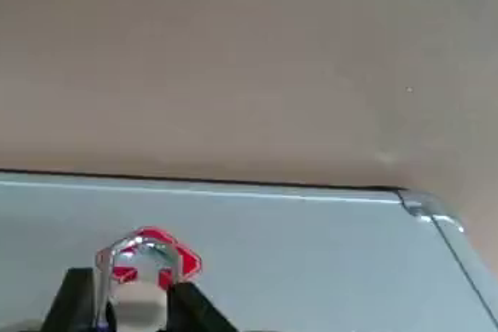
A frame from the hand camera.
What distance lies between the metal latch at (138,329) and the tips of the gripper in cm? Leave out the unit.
0.8

